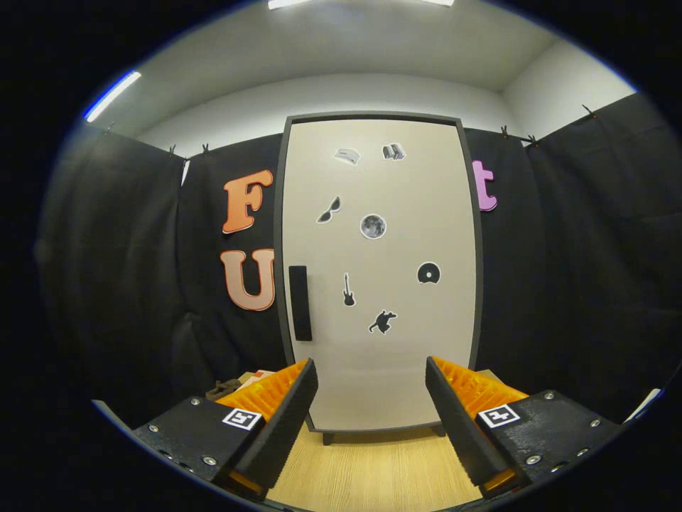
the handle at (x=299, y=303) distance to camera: 35.8 centimeters
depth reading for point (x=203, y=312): 92.7 centimeters
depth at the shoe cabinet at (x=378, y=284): 35.8 centimeters
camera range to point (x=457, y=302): 34.8 centimeters
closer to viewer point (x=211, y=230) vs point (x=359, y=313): point (x=359, y=313)
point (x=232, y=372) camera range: 90.0 centimeters
